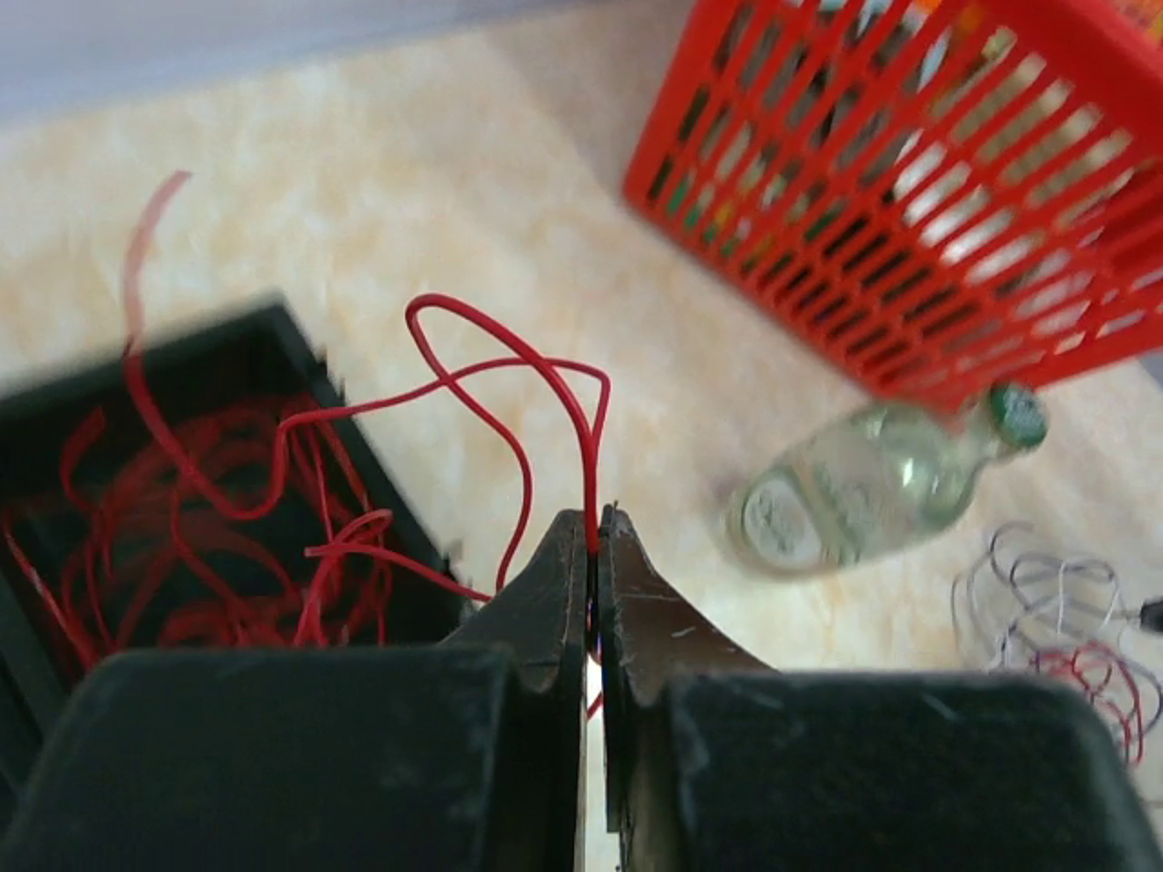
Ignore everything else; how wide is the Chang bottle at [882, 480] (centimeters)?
5.8cm
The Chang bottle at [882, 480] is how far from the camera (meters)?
0.285m
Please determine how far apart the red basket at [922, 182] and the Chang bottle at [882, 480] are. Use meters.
0.150m
